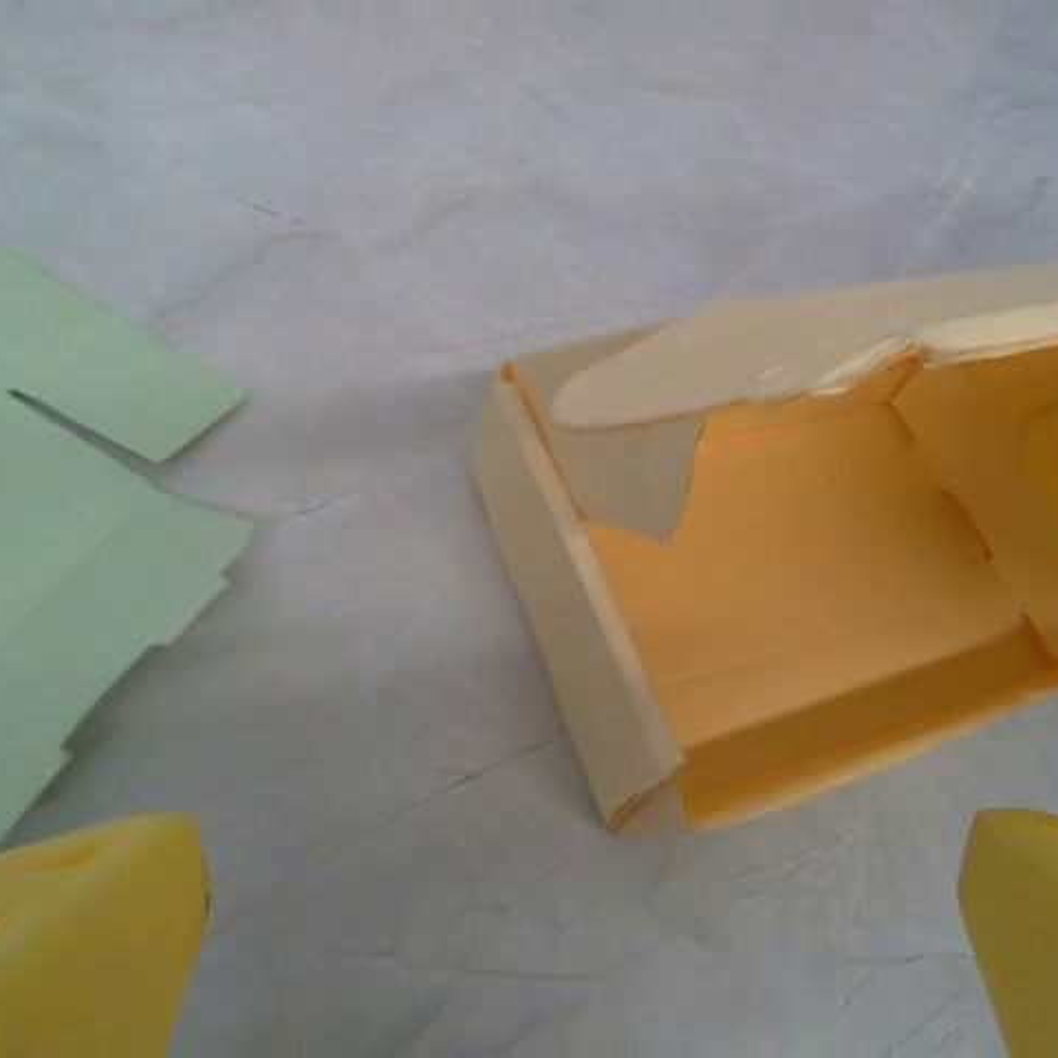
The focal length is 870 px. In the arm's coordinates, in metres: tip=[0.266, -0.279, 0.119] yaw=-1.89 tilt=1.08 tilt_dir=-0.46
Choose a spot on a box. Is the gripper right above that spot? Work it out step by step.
Box: pixel (787, 519)
Spot straight below the gripper: (453, 985)
Offset right in the picture ~ 0.088 m
Offset up in the picture ~ 0.124 m
Picture right, in the arm's axes = (cos(yaw), sin(yaw)) = (cos(-1.89), sin(-1.89)) = (-0.314, -0.949)
Picture up, in the arm's axes = (-sin(yaw), cos(yaw)) = (0.949, -0.314)
Move = offset right * picture right + offset up * picture up = 0.088 * (-0.314, -0.949) + 0.124 * (0.949, -0.314) = (0.090, -0.122) m
Goal = tip + move = (0.266, -0.279) + (0.090, -0.122) = (0.356, -0.401) m
Distance to move = sqrt(0.090**2 + (-0.122)**2) = 0.152 m
Lined up (within 0.02 m)? 0.152 >= 0.02, so no
